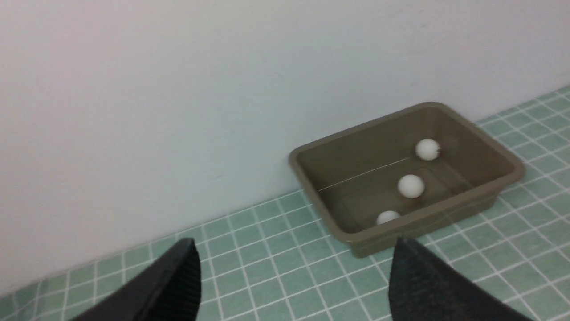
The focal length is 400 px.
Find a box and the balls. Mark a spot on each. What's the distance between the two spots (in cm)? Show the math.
Box: pixel (449, 219), depth: about 61.1 cm
Balls: pixel (411, 186), depth: about 65.7 cm
Difference across the image: about 6.4 cm
Depth difference = 65.7 - 61.1 = 4.6 cm
Distance = sqrt(difference across the image^2 + depth difference^2) = sqrt(6.4^2 + 4.6^2) = 7.9 cm
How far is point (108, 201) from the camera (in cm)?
63.4
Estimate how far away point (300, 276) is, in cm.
60.7
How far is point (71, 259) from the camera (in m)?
0.683
